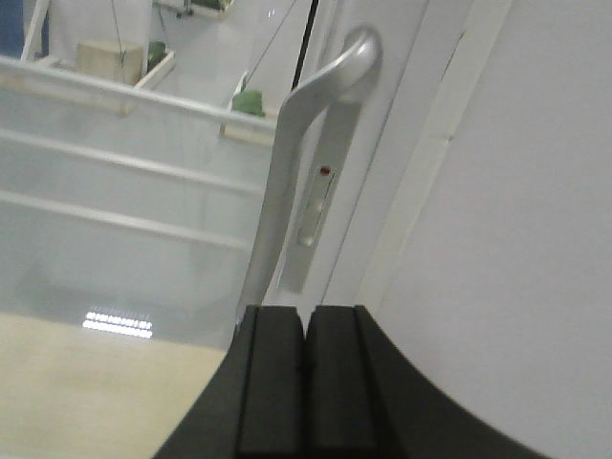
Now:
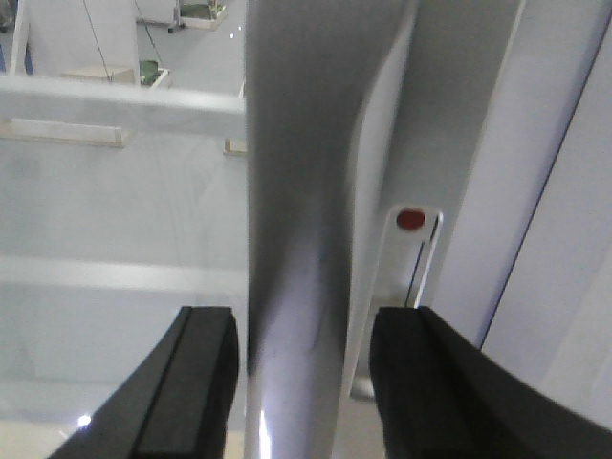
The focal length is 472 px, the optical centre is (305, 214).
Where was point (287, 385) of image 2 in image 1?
[271, 201]
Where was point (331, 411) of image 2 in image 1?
[282, 216]
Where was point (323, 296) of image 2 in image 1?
[285, 172]
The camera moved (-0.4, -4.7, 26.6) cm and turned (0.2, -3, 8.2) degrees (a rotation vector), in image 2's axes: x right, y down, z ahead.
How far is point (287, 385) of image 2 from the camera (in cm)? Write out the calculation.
Same point in image 1: (271, 201)
Lens distortion: small
Corrected for the turn = (271, 201) rotated by (-0.2, 3, -8.2) degrees = (294, 206)
Shift in y = 206 − 385 = -179 px
Pixels from centre = 206 − 214 = -8 px
Depth = (focal length × move down − pixels from centre × move ahead) ÷ shift = (472 × (-4.7) − (-8) × 26.6) ÷ (-179) = (-2218.4 − (-212.8)) ÷ (-179) = -2005.6 ÷ (-179) = 11.2 cm
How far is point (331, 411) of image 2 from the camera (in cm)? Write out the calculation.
Same point in image 1: (282, 216)
Lens distortion: small
Corrected for the turn = (282, 216) rotated by (-0.2, 3, -8.2) degrees = (307, 219)
Shift in y = 219 − 411 = -192 px
Pixels from centre = 219 − 214 = 5 px
Depth = (focal length × move down − pixels from centre × move ahead) ÷ shift = (472 × (-4.7) − 5 × 26.6) ÷ (-192) = (-2218.4 − 133) ÷ (-192) = -2351.4 ÷ (-192) = 12.2 cm
